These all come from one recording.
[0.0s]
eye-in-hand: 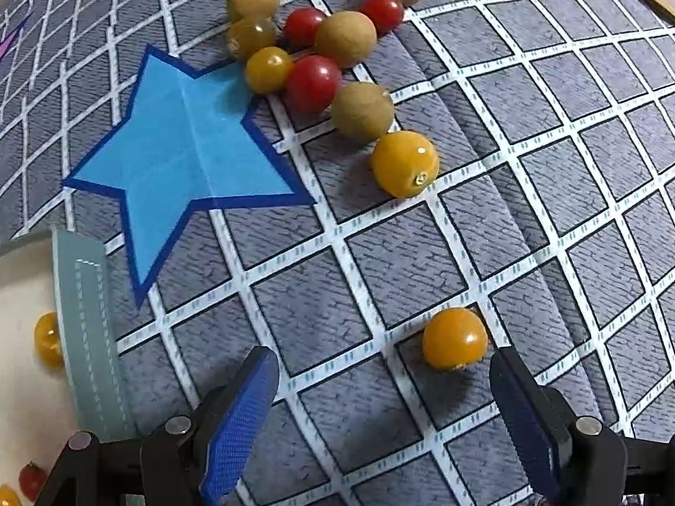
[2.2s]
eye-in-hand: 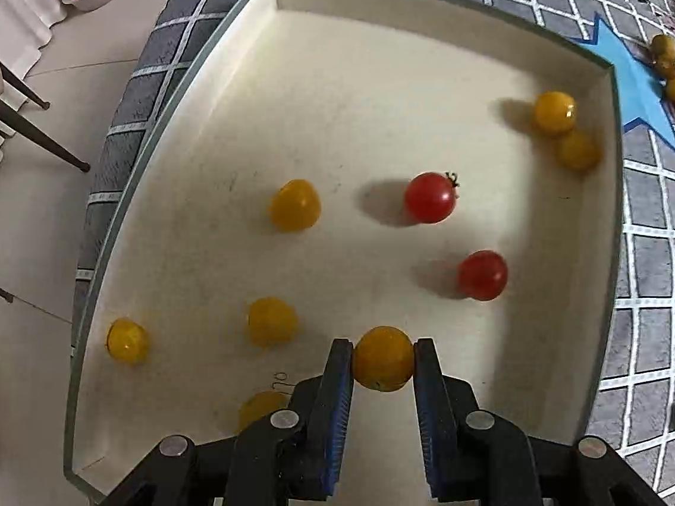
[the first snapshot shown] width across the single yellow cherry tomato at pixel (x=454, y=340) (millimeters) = 23
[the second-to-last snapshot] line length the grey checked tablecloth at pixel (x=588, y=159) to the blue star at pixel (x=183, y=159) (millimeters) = 182
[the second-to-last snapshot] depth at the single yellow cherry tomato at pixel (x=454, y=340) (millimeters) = 116
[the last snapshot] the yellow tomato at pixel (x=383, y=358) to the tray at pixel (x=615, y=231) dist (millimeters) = 117
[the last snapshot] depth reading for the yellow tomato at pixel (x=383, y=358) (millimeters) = 111
